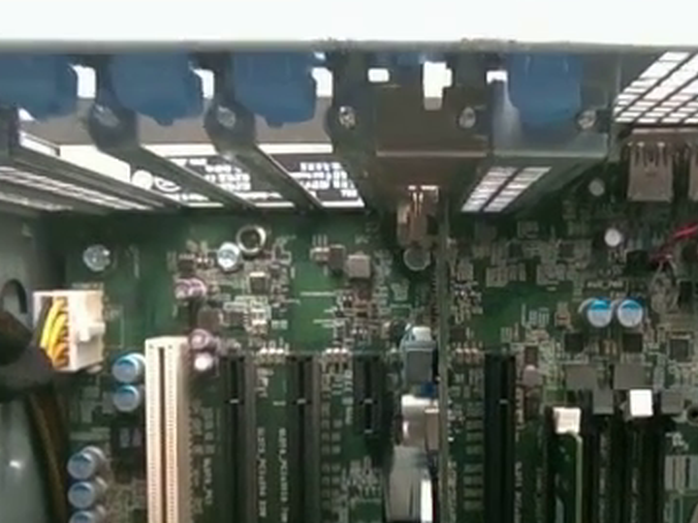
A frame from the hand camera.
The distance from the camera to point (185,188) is 0.20 m.
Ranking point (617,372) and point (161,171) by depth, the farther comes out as point (617,372).
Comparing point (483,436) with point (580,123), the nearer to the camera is point (580,123).
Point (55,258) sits 0.25 m from the camera.
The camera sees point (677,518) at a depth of 0.23 m.
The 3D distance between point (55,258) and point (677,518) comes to 0.21 m.
